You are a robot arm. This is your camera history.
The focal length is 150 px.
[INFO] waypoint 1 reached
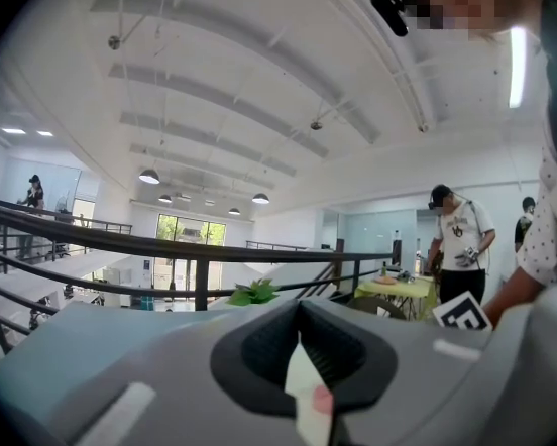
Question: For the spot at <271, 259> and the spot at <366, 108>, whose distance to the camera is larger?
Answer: the spot at <366, 108>

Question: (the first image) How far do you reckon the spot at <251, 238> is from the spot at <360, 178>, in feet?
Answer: 15.8 ft

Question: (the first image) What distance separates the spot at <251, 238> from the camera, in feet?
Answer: 21.3 ft

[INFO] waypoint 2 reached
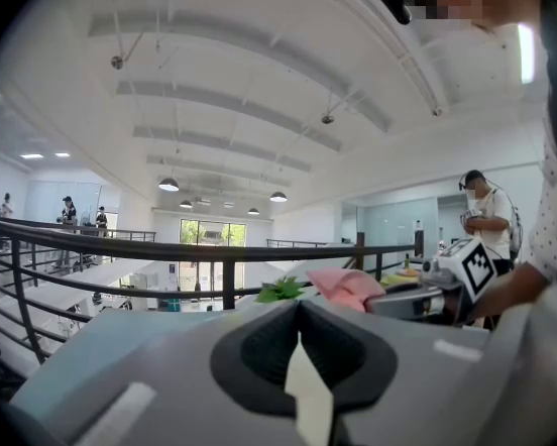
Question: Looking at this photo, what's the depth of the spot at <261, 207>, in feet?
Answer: 21.9 ft

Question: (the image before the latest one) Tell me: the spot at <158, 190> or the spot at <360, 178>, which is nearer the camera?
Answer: the spot at <360, 178>

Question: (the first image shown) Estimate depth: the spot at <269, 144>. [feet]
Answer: 13.1 ft

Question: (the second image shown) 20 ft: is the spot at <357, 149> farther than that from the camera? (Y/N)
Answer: N

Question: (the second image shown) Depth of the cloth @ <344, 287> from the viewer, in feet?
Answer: 0.6 ft

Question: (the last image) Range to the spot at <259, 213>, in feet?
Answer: 21.6 ft

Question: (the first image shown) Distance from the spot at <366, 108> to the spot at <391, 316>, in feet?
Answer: 10.8 ft

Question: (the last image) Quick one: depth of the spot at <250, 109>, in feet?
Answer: 9.1 ft

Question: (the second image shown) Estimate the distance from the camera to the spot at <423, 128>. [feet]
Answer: 6.6 ft

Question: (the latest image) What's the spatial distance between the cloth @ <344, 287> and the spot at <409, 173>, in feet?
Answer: 11.4 ft

